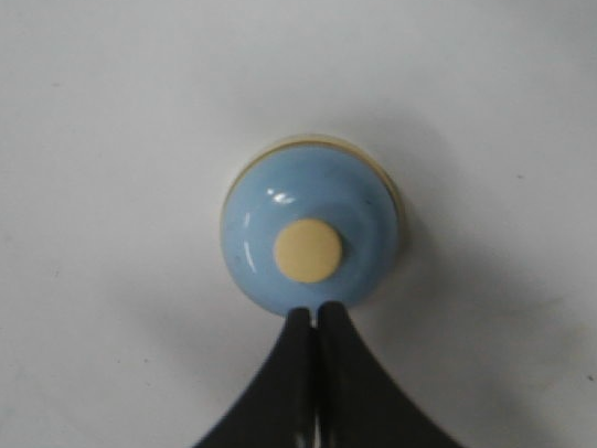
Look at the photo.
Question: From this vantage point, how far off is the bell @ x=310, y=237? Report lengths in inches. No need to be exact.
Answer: Roughly 6 inches.

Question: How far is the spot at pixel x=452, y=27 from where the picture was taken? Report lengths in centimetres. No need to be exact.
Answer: Around 18 centimetres.

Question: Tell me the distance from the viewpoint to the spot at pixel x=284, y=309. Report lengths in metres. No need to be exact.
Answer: Estimated at 0.17 metres.

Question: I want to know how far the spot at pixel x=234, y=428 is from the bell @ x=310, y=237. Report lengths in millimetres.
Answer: My estimate is 85 millimetres.

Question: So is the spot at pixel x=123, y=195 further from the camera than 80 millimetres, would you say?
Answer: Yep

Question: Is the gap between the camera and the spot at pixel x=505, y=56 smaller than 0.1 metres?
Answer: Nope

